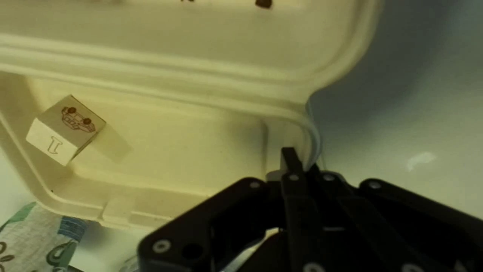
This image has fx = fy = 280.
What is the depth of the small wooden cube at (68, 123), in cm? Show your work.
Physical span ≈ 4.2 cm
Edge pixels: (43, 152), (84, 105)
Span in the image = √((84 - 43)² + (152 - 105)²) = 62 px
Distance = focal length · physical span / span in the image = 280 · 4.2 / 62 = 19.0 cm
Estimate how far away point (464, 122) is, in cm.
19.3
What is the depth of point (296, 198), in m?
0.103
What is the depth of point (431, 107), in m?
0.189
